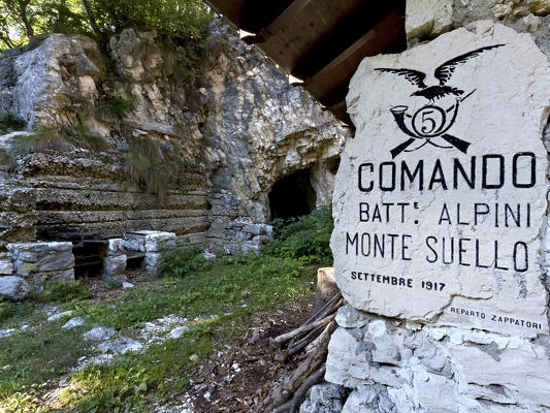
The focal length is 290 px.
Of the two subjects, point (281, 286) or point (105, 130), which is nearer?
point (281, 286)

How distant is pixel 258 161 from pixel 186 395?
29.0 feet

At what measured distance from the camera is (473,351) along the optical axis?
1405 millimetres

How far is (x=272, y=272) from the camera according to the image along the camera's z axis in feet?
19.6

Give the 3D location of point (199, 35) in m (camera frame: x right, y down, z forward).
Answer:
(-2.76, -6.30, 10.80)

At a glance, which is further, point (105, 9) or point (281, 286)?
point (105, 9)

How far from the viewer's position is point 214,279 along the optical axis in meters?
5.67

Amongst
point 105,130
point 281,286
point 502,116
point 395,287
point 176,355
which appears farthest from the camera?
point 105,130

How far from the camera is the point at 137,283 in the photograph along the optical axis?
5.88 metres

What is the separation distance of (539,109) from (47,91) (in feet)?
31.9

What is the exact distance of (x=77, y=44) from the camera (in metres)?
8.46

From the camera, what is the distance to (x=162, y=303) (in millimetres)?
4459

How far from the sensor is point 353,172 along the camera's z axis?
71.4 inches

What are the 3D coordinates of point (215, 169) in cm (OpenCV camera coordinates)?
(-227, -140, 1116)

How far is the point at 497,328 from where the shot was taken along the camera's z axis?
1.35 meters

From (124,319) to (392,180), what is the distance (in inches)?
151

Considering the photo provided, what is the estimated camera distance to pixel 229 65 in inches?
436

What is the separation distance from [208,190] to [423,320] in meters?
9.81

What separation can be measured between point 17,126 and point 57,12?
4.98 metres

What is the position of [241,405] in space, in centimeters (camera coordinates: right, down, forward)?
(-26, 162, 237)

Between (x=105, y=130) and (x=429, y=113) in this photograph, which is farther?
(x=105, y=130)

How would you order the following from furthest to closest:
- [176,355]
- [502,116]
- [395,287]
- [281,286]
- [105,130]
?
1. [105,130]
2. [281,286]
3. [176,355]
4. [395,287]
5. [502,116]

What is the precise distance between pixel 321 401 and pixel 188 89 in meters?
11.4
